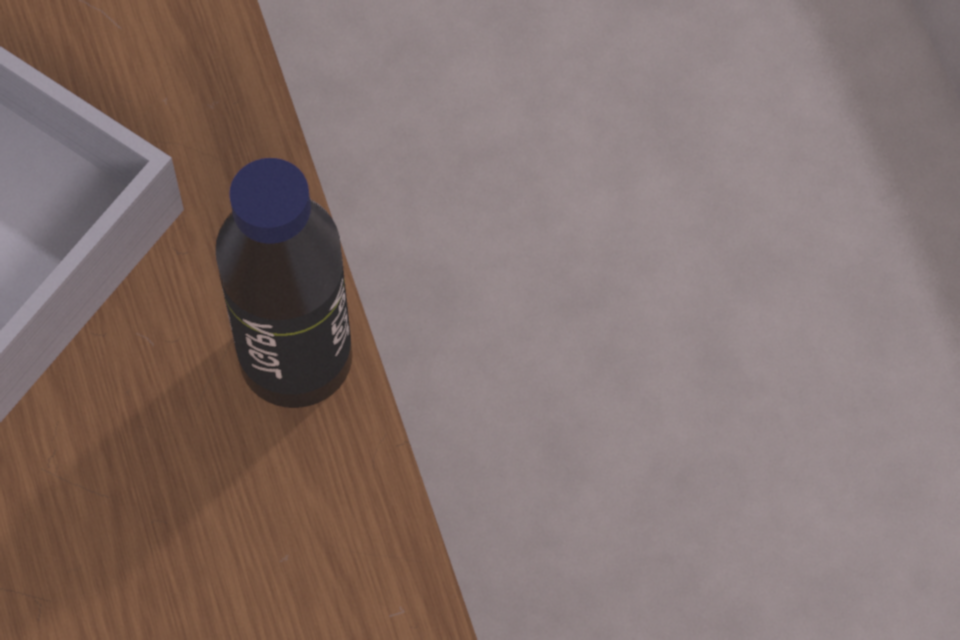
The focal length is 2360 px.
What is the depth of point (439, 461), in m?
1.948
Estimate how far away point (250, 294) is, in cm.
92.2
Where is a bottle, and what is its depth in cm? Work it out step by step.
Pixel: (284, 286)
Edges: (223, 290), (343, 275)
Apparent span = √((343 − 223)² + (290 − 275)²) = 121 px
Real span ≈ 4.8 cm
Depth = focal length × real span / apparent span = 2360 × 4.8 / 121 = 93.6 cm
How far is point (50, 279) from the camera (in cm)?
98.9
